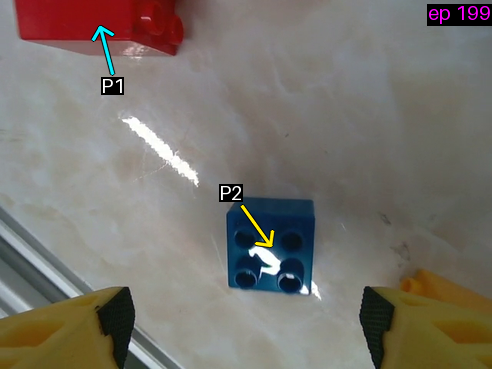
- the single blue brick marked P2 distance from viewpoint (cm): 10.7
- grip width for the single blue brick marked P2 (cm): 3.1
